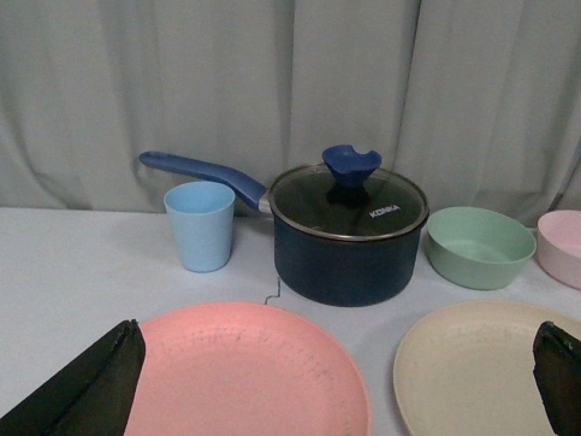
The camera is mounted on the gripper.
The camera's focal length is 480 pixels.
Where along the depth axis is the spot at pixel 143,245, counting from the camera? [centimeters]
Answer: 59.8 cm
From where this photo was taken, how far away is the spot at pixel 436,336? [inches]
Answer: 17.5 in
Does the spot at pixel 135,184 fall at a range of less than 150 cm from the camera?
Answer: yep
